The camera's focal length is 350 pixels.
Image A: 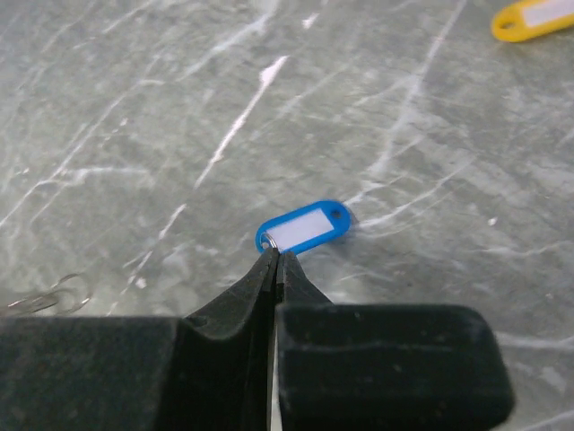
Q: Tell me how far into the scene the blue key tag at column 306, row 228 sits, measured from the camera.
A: 6.8 inches
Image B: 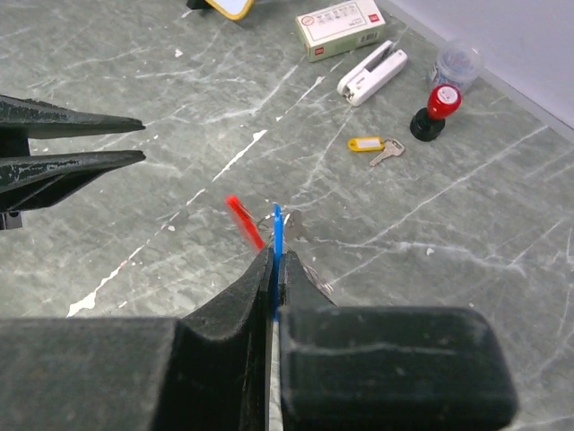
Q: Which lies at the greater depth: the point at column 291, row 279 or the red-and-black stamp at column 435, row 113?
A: The red-and-black stamp at column 435, row 113
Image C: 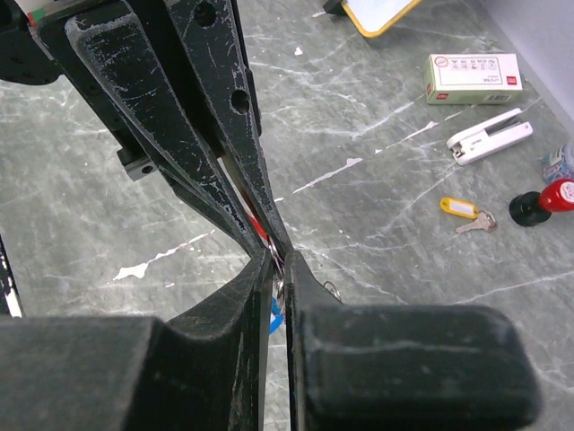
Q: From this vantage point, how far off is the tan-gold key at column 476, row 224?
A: 16.9 inches
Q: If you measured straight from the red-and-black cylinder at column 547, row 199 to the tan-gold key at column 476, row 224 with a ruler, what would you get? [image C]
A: 3.0 inches
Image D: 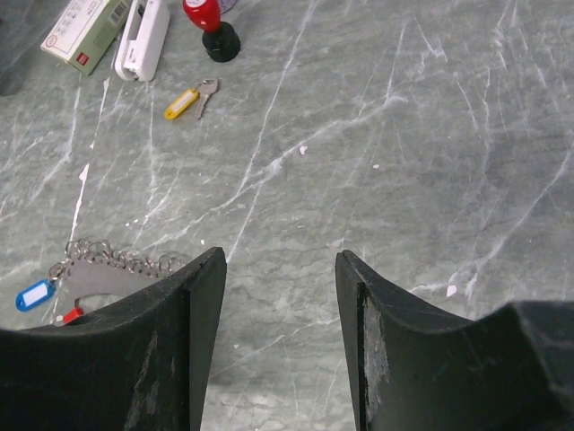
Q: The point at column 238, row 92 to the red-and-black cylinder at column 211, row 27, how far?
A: 2.8 inches
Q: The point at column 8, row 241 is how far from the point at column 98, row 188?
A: 5.0 inches
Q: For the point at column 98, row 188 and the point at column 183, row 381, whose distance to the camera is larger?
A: The point at column 98, row 188
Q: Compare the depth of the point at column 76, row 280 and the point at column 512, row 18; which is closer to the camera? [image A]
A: The point at column 512, row 18
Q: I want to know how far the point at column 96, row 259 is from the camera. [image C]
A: 16.0 inches
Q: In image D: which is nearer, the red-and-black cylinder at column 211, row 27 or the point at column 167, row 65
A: The red-and-black cylinder at column 211, row 27
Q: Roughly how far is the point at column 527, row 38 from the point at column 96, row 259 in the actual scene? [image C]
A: 25.5 inches
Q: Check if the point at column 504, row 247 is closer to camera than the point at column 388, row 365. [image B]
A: No
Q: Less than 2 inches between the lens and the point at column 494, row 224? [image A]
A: No
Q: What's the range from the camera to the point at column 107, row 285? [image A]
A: 10.2 inches
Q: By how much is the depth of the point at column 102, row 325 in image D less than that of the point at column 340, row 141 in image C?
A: 15.0 inches
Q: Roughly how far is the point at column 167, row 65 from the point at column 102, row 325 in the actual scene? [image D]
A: 16.8 inches
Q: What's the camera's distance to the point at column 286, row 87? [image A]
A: 8.2 inches
